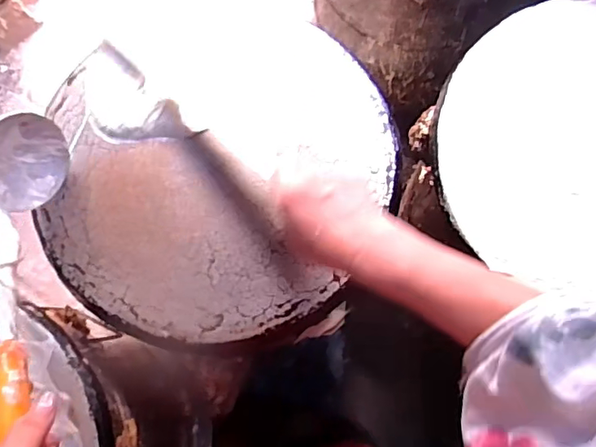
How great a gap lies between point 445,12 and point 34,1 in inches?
43.18

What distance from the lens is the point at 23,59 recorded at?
1403 mm

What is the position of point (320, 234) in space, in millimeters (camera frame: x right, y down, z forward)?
(19, 9, 411)

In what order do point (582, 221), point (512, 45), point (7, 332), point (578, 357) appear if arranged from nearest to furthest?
1. point (578, 357)
2. point (7, 332)
3. point (582, 221)
4. point (512, 45)

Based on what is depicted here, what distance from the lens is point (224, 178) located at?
20.71 inches

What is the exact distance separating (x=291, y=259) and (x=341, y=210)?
0.112 meters

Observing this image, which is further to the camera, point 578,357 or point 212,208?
point 212,208

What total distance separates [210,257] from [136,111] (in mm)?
163

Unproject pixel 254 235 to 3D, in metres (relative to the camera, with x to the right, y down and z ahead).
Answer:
(-0.040, 0.012, 0.514)

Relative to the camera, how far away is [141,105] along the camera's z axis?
0.542 m

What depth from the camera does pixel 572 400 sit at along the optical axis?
0.303 metres

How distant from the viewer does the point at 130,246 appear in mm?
519

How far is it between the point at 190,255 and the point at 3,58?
115.3 centimetres

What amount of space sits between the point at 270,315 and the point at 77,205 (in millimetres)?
214

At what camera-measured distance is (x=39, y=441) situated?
35.2 cm

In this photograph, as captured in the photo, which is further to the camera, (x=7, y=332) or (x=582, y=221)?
(x=582, y=221)

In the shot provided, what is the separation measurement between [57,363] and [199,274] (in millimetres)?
142

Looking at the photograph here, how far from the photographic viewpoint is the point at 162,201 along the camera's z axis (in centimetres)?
52.3

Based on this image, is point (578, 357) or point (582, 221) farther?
point (582, 221)

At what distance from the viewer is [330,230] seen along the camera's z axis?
16.12 inches

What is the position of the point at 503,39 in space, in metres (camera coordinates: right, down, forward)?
(0.221, -0.196, 0.556)

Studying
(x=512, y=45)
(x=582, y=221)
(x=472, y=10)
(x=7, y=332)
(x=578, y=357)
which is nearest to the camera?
(x=578, y=357)

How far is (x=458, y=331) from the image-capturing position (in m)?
0.372
